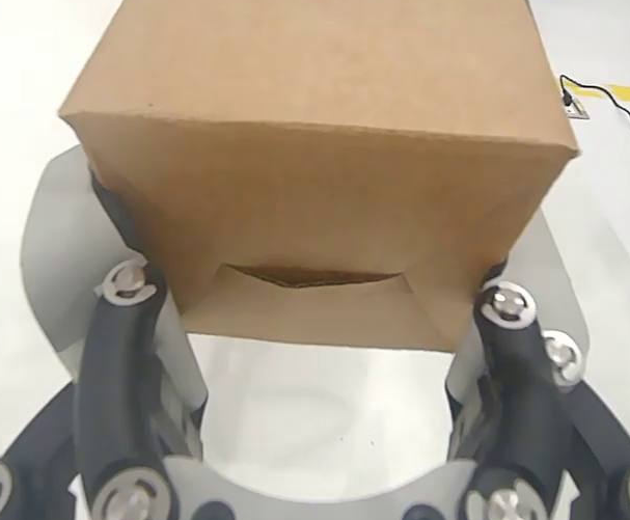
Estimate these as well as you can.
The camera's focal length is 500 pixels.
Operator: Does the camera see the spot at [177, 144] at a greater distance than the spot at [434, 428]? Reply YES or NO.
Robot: NO
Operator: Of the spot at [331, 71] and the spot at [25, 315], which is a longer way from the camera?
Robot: the spot at [25, 315]
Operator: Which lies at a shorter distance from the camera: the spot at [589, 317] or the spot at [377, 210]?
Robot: the spot at [377, 210]
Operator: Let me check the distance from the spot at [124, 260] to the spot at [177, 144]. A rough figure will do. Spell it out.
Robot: three centimetres
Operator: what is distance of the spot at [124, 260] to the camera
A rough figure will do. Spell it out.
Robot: nine centimetres
